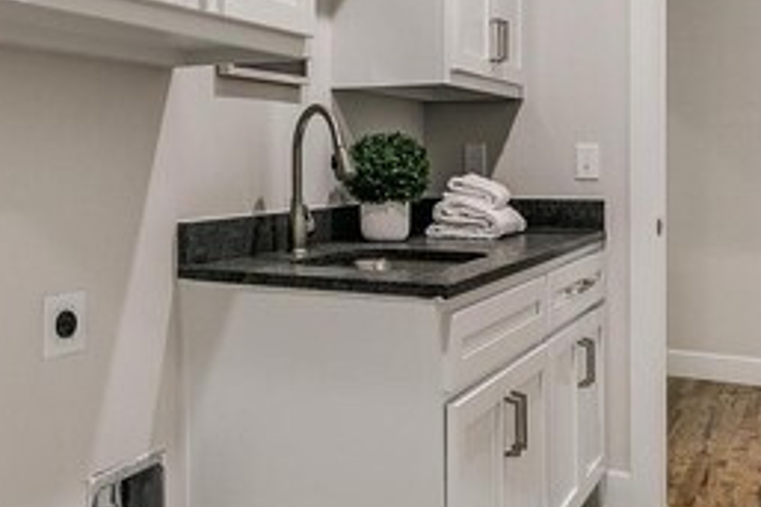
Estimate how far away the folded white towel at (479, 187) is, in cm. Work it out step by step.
Endpoints: (449, 180), (511, 198)
Real size ≈ 20.0 cm
Apparent size = √((511 − 449)² + (198 − 180)²) = 65 px
Focal length ≈ 880 px
Depth = focal length × real size / apparent size = 880 × 20.0 / 65 = 270.8 cm
